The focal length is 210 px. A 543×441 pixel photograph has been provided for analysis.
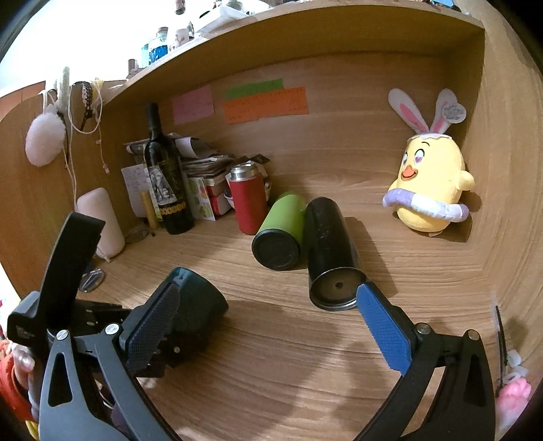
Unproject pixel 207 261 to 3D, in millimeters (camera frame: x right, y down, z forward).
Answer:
(-99, 60, 336)

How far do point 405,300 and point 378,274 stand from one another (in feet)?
0.186

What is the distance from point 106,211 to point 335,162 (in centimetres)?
51.6

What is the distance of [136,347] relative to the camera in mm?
61

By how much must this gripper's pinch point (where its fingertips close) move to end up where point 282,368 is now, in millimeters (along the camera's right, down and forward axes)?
(13, 93, 28)

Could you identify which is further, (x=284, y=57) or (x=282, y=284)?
(x=284, y=57)

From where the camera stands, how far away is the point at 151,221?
1.577ft

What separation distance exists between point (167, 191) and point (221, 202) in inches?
5.17

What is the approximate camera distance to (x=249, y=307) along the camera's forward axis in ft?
0.771

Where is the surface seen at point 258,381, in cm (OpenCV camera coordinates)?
(-0.8, 13.8, 14.7)

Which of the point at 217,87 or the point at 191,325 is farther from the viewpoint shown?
the point at 217,87

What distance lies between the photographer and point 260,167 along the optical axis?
447 millimetres

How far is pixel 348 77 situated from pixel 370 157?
0.182 meters

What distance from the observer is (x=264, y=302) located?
0.240 m

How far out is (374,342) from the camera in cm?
16.1

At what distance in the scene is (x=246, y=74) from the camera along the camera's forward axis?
399 millimetres

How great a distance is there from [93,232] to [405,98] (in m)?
0.486

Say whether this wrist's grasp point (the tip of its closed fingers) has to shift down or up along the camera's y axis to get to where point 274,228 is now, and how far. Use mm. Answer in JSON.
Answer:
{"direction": "up", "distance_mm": 33}

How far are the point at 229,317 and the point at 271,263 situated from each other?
0.096m

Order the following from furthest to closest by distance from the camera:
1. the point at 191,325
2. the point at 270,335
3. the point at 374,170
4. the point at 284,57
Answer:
the point at 374,170
the point at 284,57
the point at 270,335
the point at 191,325

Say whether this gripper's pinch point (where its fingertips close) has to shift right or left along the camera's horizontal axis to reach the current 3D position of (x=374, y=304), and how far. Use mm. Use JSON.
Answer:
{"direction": "right", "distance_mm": 51}

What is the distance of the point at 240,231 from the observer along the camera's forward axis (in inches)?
16.31

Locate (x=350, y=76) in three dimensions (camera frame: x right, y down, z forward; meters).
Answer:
(0.171, -0.308, 0.327)

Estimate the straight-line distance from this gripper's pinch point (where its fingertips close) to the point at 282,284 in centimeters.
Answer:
14.2

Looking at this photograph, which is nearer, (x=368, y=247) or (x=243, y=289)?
(x=243, y=289)

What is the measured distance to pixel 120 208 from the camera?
467 mm

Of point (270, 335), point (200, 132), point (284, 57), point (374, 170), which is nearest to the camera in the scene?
point (270, 335)
